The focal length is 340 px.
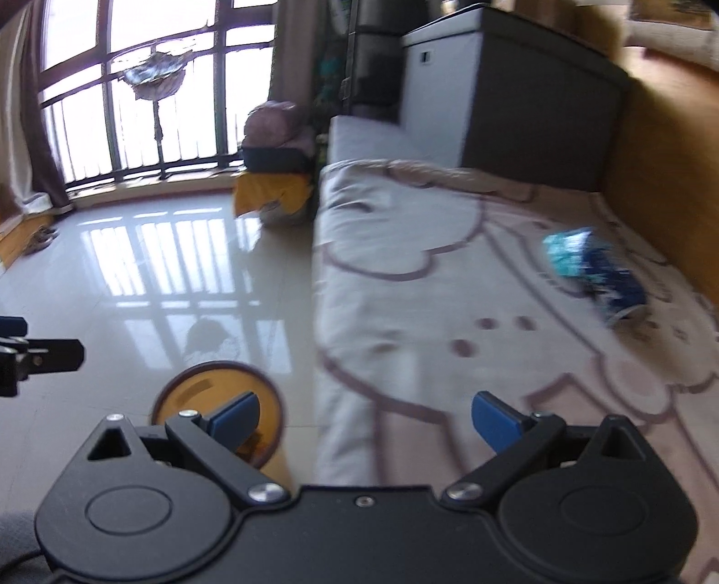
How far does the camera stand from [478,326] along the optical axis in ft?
0.939

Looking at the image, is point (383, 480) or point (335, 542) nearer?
point (335, 542)

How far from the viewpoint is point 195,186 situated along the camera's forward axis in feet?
6.151

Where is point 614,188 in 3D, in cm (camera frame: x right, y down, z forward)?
(54.3, -23.2, 55.2)

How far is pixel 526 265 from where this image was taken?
37.9 cm

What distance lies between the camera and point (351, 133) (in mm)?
917

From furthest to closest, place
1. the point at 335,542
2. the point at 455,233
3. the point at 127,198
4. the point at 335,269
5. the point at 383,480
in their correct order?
the point at 127,198, the point at 455,233, the point at 335,269, the point at 383,480, the point at 335,542

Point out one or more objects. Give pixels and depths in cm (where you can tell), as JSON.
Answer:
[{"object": "wooden side panel", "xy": [670, 201]}, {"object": "grey box", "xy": [520, 95], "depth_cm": 48.6}, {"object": "bed", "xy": [452, 314], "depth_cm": 29.6}]

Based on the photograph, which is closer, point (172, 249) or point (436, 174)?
point (436, 174)

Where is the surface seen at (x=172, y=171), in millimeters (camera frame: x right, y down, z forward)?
(-1216, -796, 1865)

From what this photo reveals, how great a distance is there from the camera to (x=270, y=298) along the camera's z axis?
114.5 cm

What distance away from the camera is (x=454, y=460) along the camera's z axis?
0.604 feet

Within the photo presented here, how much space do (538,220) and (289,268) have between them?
983 millimetres

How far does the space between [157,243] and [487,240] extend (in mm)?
1531

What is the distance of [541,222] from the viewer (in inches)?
19.09

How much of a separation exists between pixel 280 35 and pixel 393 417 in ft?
6.111

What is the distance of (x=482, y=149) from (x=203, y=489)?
640 millimetres

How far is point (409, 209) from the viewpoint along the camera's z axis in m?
0.466
